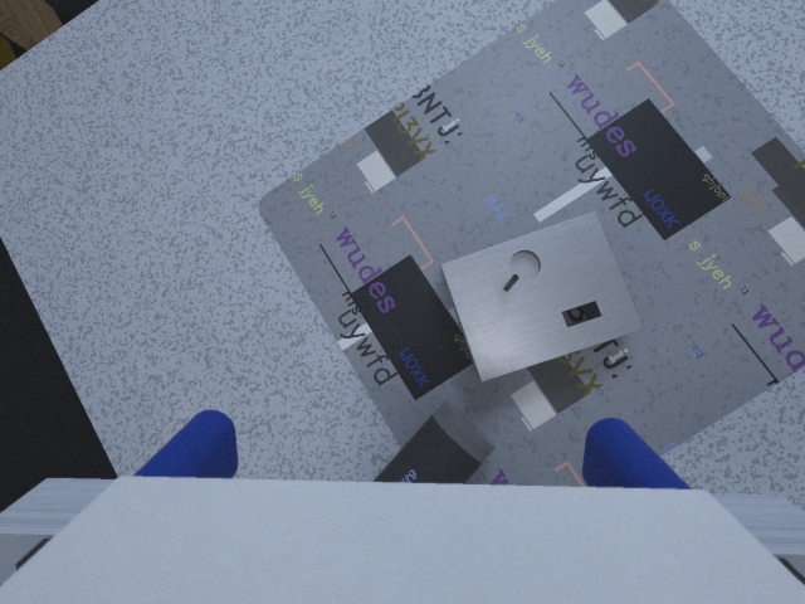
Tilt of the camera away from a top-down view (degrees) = 10°
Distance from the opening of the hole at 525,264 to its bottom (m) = 0.007 metres
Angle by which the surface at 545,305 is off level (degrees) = 0°
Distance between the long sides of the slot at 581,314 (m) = 0.013 metres
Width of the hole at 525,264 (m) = 0.024 metres
